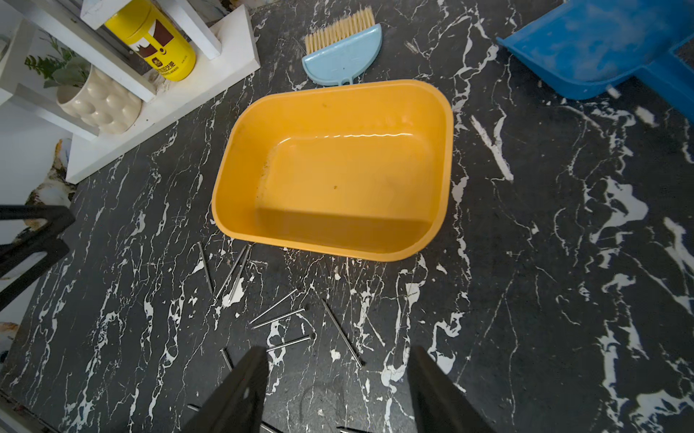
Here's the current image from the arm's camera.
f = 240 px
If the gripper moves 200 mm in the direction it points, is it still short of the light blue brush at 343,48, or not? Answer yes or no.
Yes
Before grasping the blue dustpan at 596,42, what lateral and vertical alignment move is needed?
Right 260 mm, up 127 mm
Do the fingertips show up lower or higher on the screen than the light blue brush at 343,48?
Lower
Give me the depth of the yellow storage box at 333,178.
307 mm
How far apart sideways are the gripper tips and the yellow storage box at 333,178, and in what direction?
Left 6 mm
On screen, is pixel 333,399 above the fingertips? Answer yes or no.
No
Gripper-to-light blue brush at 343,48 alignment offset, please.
Right 7 mm, up 138 mm
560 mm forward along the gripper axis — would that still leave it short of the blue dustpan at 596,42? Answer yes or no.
No
